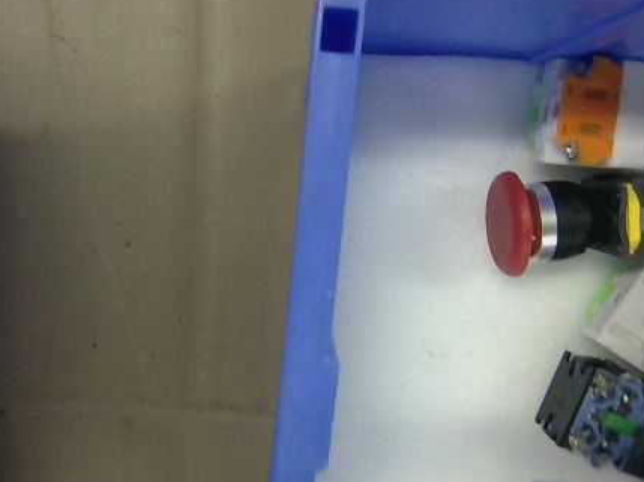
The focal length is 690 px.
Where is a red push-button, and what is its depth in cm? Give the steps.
Pixel: (521, 222)
Edges: (511, 171), (511, 275)
Size in the image = 275 − 171 = 104 px
Actual size ≈ 3.7 cm
Depth = focal length × actual size ÷ size in the image = 690 × 3.7 ÷ 104 = 24.5 cm
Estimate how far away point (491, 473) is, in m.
0.29
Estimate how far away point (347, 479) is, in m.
0.29
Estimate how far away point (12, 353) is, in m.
0.31
